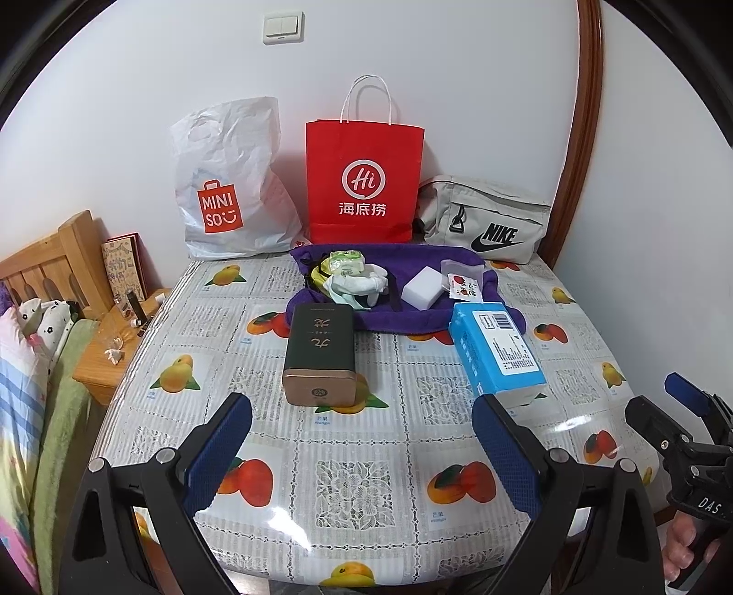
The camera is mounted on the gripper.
Prompt: Compared with panning left, does panning the camera right carry more or less chance of the blue tissue pack blocking the middle of the view?
(1) more
(2) less
Response: (1) more

Prompt: Which side edge of the image, left or right, would the blue tissue pack reach if pushed sideways along the longest route out?
(1) right
(2) left
Response: (2) left

